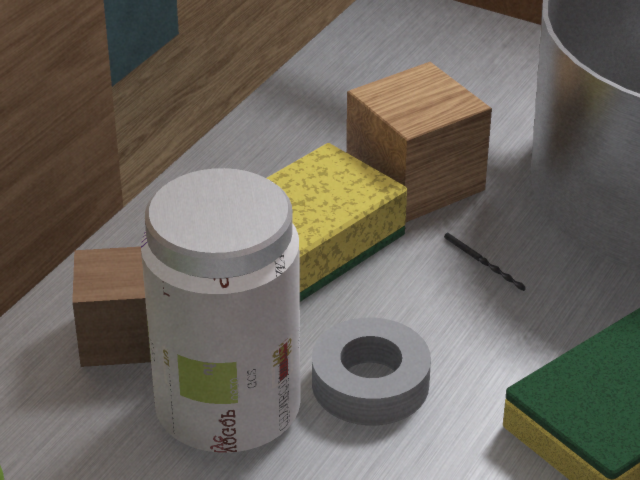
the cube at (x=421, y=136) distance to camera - 35.0 inches
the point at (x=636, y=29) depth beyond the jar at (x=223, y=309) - 11.1 inches
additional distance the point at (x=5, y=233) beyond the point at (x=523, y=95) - 11.1 inches
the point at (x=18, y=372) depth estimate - 32.4 inches
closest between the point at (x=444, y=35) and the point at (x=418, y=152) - the point at (x=418, y=152)
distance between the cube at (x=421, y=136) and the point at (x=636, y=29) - 7.6 inches
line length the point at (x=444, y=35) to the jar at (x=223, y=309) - 17.2 inches
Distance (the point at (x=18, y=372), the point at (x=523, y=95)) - 15.6 inches
